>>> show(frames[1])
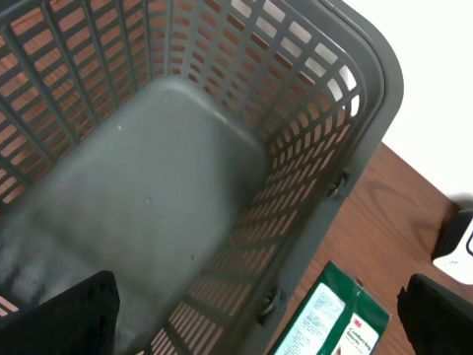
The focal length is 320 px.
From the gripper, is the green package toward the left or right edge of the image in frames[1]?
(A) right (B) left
A
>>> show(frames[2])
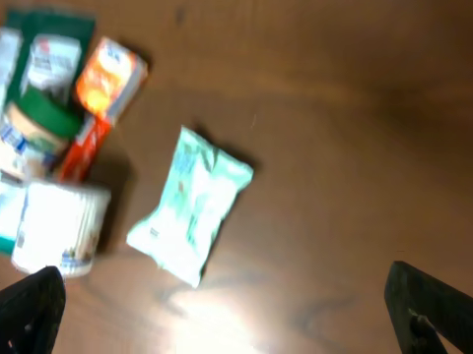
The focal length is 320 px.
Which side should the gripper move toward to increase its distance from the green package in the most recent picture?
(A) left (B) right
B
